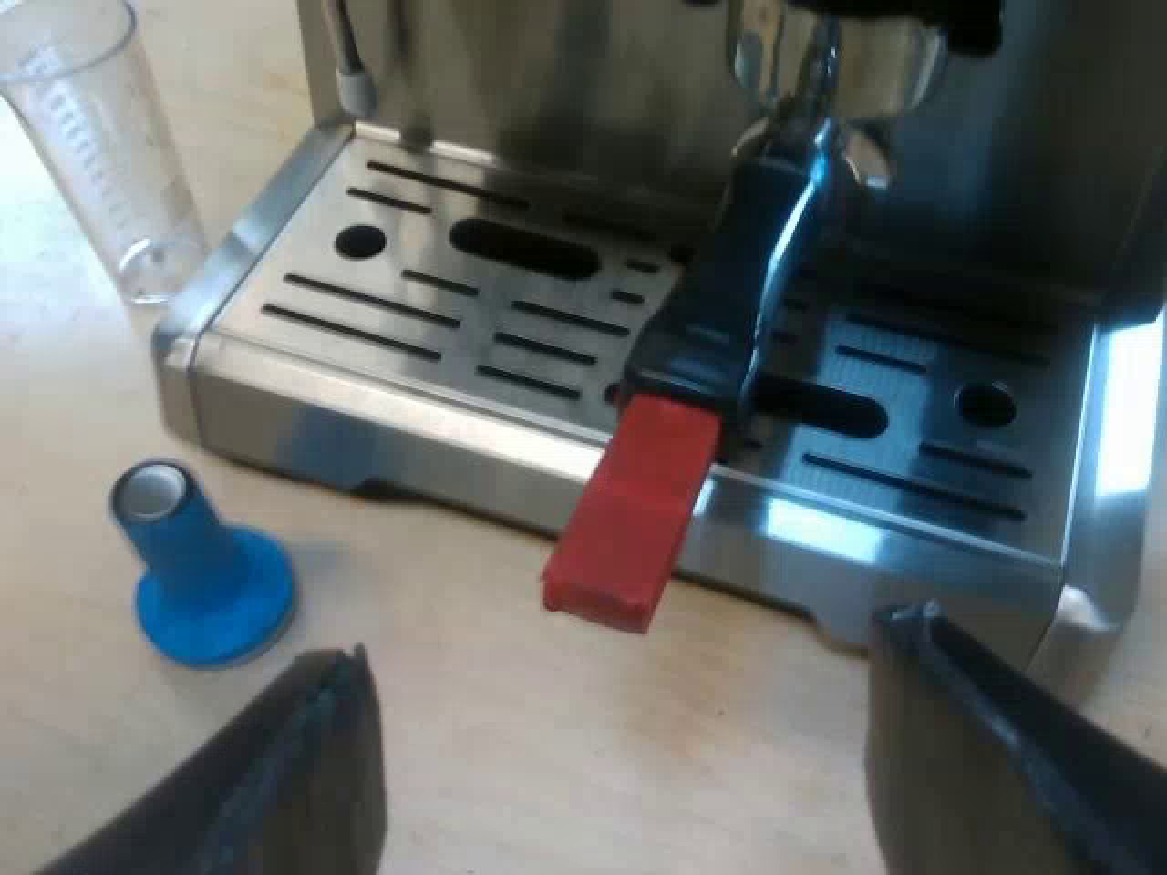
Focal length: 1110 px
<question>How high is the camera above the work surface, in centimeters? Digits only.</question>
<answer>33.8</answer>
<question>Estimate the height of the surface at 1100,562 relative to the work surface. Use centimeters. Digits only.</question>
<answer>5.5</answer>
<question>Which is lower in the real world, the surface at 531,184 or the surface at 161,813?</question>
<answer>surface at 531,184</answer>
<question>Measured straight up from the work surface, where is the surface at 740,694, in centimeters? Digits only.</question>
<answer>0.0</answer>
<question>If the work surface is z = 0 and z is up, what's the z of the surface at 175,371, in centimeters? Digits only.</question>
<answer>4.9</answer>
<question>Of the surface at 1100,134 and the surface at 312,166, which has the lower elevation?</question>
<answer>surface at 312,166</answer>
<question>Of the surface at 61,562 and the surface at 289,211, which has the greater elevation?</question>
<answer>surface at 289,211</answer>
